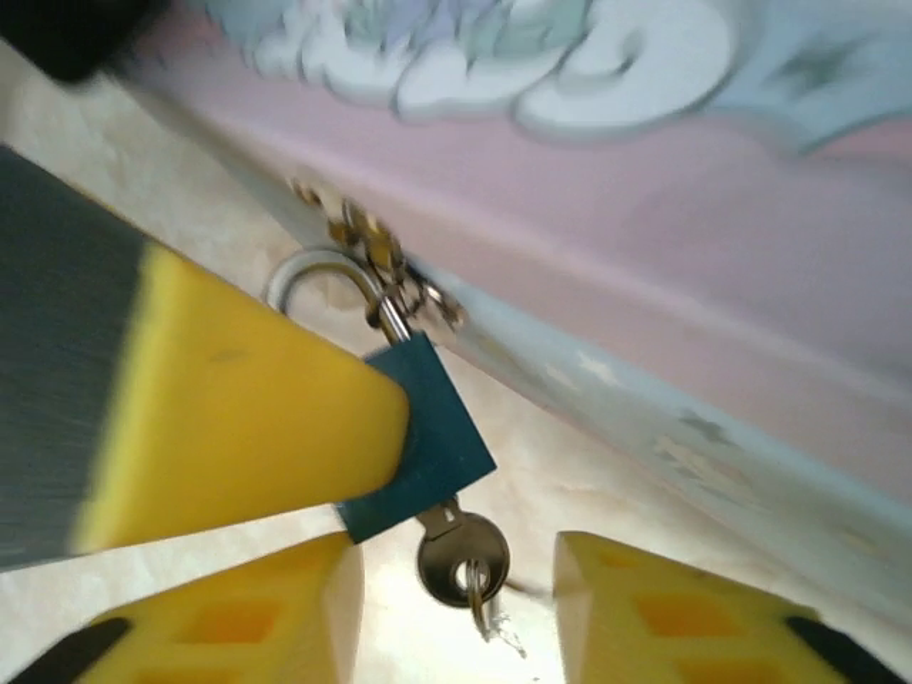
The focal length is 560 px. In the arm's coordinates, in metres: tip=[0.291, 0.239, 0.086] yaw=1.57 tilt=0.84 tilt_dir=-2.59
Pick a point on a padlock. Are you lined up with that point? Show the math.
Padlock: at (445, 456)
Going straight down, the gripper lands at: (460, 559)
Error right in the picture ≈ 0.006 m (measured parallel to the ground, though from here the point appears left of the landing spot)
Error up in the picture ≈ 0.017 m
Picture right, in the arm's axes = (cos(yaw), sin(yaw)) = (cos(1.57), sin(1.57)) = (0.001, 1.000)
Picture up, in the arm's axes = (-sin(yaw), cos(yaw)) = (-1.000, 0.001)
Move = error right × picture right + error up × picture up = 0.006 × (0.001, 1.000) + 0.017 × (-1.000, 0.001) = (-0.017, 0.006) m
Goal = tip + move = (0.291, 0.239) + (-0.017, 0.006) = (0.274, 0.245) m
Distance to move = √((-0.017)² + 0.006²) = 0.018 m
Lined up (within 0.02 m)? 0.018 < 0.02, so yes
